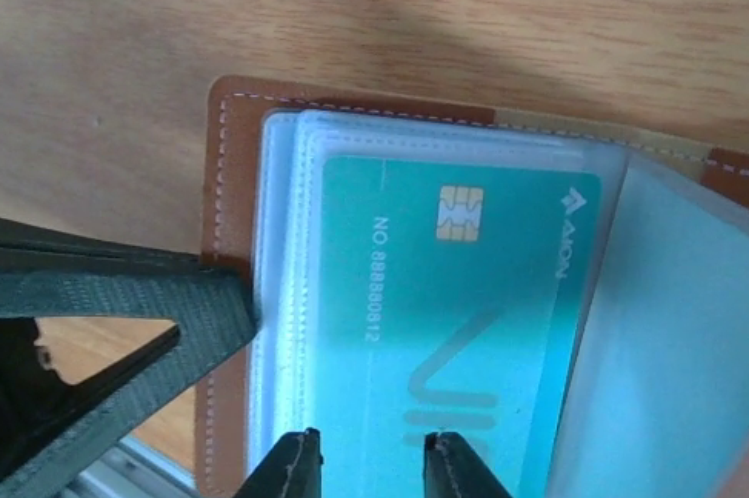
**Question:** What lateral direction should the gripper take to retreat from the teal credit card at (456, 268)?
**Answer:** Left.

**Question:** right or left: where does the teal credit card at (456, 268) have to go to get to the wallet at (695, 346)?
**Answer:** Right.

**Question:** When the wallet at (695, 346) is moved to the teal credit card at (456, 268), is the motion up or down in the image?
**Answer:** Up.

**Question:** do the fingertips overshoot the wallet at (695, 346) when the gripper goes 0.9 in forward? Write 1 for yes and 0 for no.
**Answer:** 1

